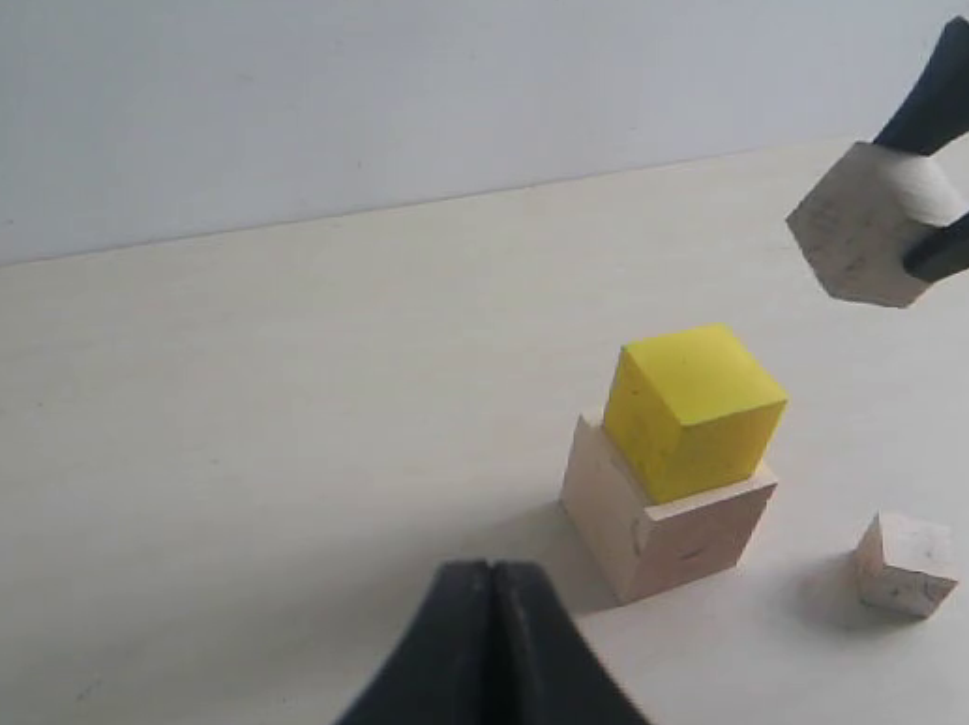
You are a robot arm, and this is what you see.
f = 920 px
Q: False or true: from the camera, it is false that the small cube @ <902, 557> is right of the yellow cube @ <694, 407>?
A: false
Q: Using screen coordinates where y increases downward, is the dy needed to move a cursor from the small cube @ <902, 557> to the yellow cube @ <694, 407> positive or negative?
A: negative
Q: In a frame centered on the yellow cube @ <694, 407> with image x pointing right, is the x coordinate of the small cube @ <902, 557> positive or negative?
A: positive
